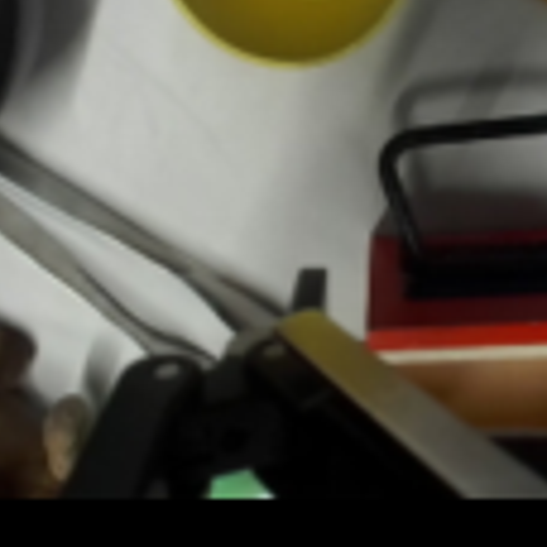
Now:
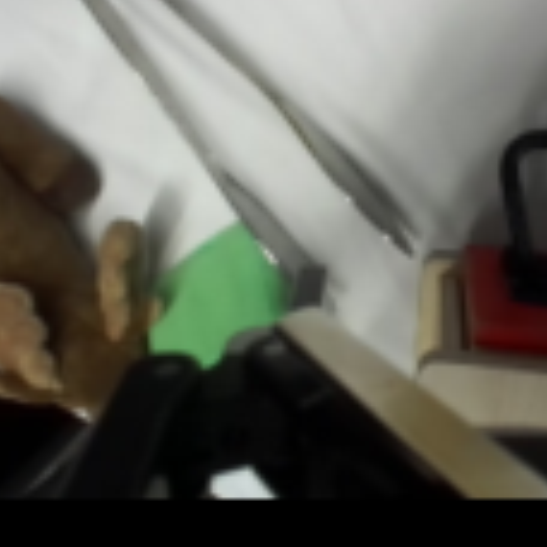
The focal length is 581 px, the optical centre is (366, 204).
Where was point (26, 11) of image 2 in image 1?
out of view
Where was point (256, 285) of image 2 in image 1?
hidden
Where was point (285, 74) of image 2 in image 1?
[187, 240]
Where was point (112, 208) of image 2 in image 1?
[52, 364]
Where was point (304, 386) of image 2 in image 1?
on the gripper
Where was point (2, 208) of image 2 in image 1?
out of view
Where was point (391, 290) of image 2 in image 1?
hidden
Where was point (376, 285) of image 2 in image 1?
hidden
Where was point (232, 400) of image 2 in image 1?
on the gripper
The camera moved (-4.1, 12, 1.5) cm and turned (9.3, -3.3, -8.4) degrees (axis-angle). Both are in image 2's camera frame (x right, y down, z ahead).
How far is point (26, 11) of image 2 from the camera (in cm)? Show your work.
Match in image 1: out of view, so can't triangulate
Estimated depth: about 29.6 cm
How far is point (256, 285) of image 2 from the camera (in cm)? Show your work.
Match in image 1: hidden, so can't triangulate
Estimated depth: about 28.9 cm
